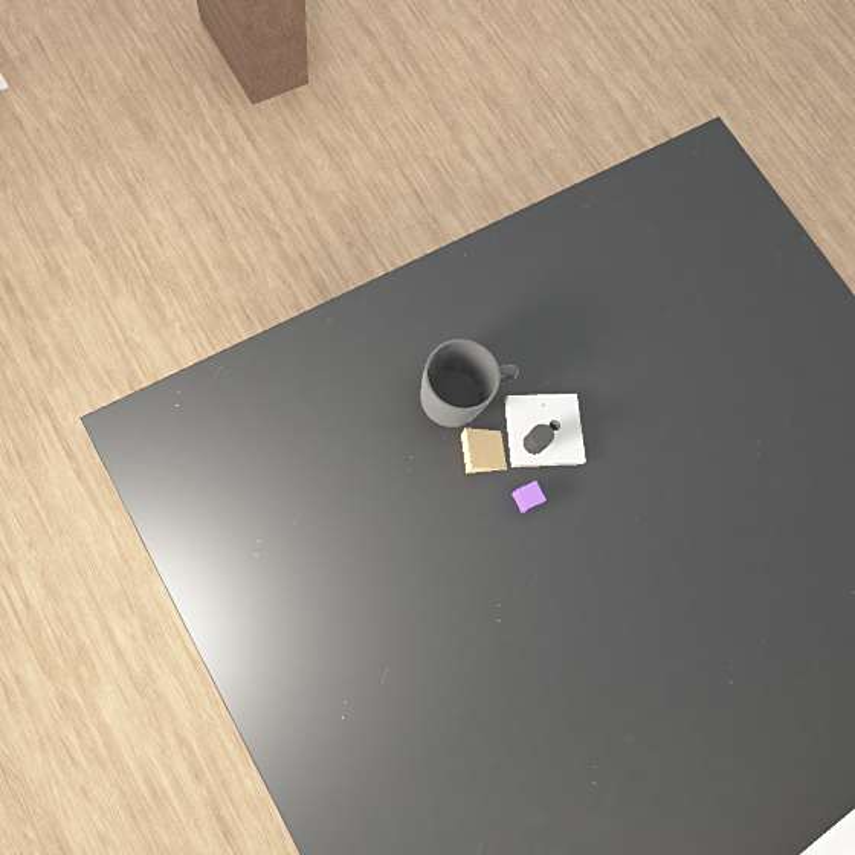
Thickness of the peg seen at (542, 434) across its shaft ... 3 cm
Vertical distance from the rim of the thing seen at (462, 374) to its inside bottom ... 8 cm
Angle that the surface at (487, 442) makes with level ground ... 30 deg
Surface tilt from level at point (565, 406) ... 0 deg
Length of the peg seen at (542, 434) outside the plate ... 4 cm
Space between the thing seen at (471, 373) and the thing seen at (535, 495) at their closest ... 11 cm
